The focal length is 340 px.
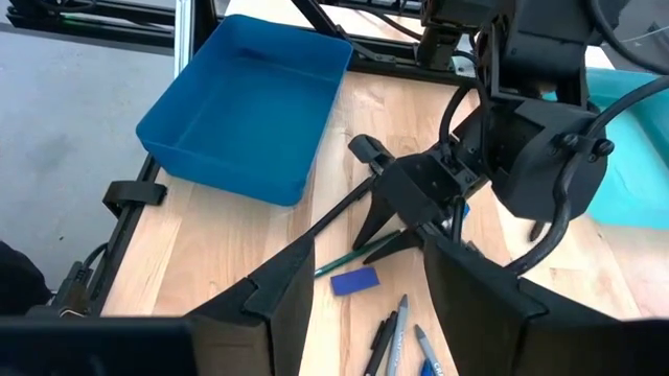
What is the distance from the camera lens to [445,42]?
0.508 meters

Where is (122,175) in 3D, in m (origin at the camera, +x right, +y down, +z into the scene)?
(-0.826, -0.053, 1.306)

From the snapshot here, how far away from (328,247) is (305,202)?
62 millimetres

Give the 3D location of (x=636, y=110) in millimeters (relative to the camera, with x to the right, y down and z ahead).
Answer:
(504, -134, 565)

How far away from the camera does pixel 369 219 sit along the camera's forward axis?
13.42 inches

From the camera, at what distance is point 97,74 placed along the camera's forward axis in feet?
5.205

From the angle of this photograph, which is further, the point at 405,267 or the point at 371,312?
the point at 405,267

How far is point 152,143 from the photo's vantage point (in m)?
0.346

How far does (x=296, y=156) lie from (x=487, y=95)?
0.803 ft

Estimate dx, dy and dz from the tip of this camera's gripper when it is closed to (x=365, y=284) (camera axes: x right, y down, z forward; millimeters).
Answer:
(20, 80, 242)

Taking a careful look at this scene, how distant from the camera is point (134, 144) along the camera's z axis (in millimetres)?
1390

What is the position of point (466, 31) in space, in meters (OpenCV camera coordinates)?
(0.187, -0.226, 0.483)

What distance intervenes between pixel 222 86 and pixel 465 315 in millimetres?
487

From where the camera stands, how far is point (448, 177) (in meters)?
0.294

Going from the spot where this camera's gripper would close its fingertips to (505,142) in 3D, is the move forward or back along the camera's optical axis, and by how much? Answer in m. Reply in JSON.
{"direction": "forward", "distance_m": 0.127}

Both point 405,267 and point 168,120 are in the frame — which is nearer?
point 405,267

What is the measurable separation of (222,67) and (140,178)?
207 mm

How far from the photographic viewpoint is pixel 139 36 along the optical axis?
503mm

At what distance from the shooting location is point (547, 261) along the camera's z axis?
0.396 metres

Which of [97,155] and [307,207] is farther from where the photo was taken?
[97,155]

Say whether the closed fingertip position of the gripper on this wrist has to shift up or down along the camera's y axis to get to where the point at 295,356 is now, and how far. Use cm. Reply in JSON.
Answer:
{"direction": "down", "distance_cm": 2.1}

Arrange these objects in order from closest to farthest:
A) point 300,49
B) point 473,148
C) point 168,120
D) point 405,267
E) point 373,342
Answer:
1. point 473,148
2. point 373,342
3. point 405,267
4. point 168,120
5. point 300,49

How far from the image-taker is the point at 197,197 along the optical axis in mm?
385

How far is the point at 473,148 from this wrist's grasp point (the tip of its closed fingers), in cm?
21.3

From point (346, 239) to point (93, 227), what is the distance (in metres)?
1.176

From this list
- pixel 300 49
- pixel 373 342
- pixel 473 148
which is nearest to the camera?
pixel 473 148

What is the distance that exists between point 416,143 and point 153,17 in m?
0.452
